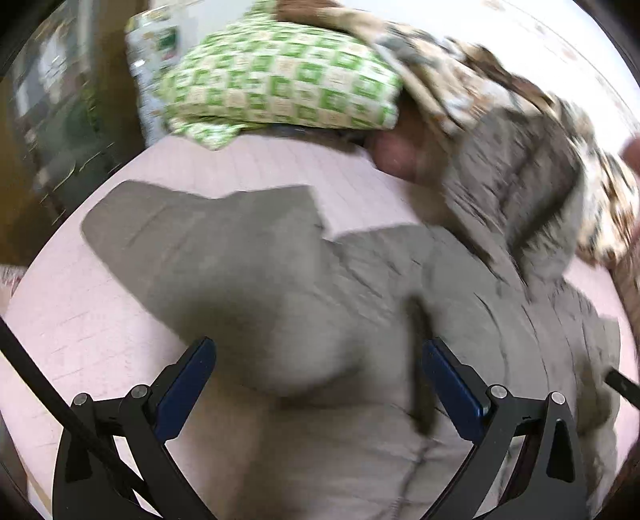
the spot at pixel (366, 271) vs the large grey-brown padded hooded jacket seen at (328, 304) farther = The spot at pixel (366, 271).
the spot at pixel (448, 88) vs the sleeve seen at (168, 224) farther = The spot at pixel (448, 88).
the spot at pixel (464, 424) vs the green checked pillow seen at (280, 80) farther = The green checked pillow seen at (280, 80).
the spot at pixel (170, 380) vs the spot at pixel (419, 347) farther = The spot at pixel (419, 347).
